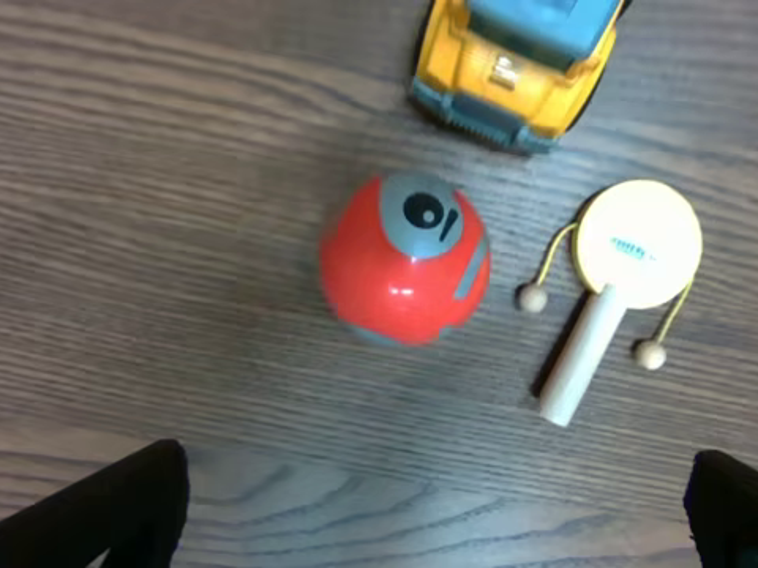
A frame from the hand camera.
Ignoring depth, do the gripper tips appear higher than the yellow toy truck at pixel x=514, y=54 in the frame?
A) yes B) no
B) no
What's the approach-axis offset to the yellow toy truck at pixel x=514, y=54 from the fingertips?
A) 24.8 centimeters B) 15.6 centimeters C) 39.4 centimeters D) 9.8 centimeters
D) 9.8 centimeters
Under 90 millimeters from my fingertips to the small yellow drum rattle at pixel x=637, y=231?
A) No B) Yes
A) No
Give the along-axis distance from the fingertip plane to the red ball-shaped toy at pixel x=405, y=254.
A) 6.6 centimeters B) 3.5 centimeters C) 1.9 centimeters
A) 6.6 centimeters
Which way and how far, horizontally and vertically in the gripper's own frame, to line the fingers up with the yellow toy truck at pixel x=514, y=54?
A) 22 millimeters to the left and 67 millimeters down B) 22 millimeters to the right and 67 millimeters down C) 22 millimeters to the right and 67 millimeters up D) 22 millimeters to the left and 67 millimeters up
C) 22 millimeters to the right and 67 millimeters up
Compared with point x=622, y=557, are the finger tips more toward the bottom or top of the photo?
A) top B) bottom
A) top
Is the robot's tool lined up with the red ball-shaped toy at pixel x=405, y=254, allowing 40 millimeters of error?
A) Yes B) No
A) Yes
